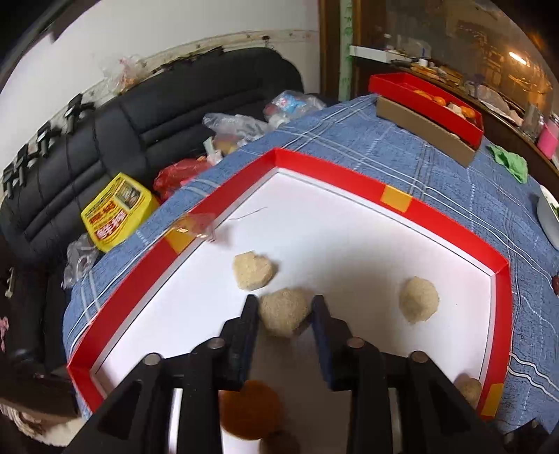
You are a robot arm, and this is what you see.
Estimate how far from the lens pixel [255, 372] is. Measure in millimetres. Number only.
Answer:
107
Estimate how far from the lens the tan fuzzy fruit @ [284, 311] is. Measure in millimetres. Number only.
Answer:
108
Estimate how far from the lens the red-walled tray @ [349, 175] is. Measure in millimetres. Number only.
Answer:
173
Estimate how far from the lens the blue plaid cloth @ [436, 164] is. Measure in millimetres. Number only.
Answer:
232
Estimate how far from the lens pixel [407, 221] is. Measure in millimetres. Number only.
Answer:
165
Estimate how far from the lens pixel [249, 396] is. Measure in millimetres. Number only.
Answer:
81
